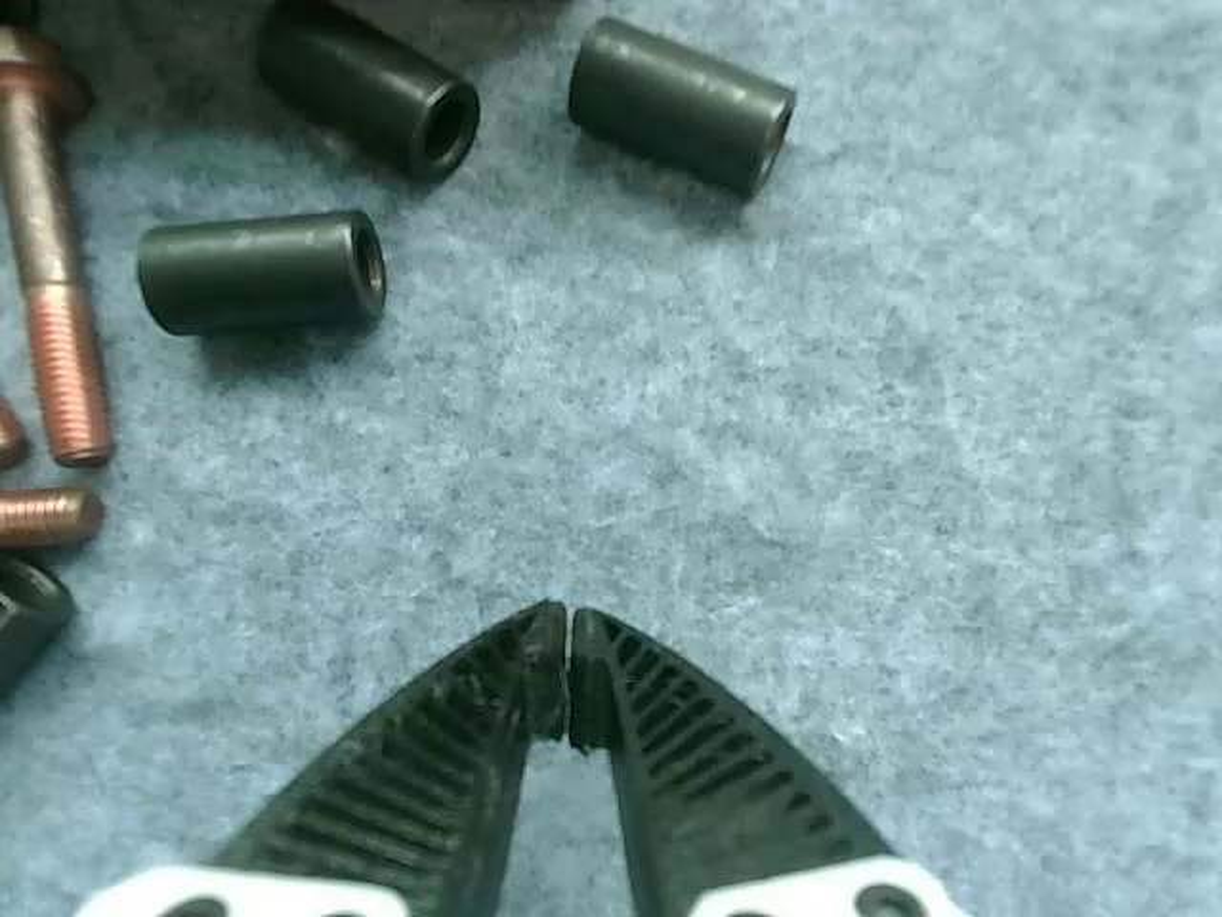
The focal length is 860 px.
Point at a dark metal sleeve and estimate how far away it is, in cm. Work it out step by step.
Position in the image: (646, 94)
Opposite edges: (576, 65), (780, 146)
Span in pixels = √((780 − 576)² + (146 − 65)²) = 219 px
Physical span ≈ 3.5 cm
Distance = focal length × physical span / span in pixels = 860 × 3.5 / 219 = 13.7 cm
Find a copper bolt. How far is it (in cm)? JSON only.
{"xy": [52, 516], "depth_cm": 13.8}
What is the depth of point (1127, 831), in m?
0.129
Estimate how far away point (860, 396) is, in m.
0.142
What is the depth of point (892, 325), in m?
0.144
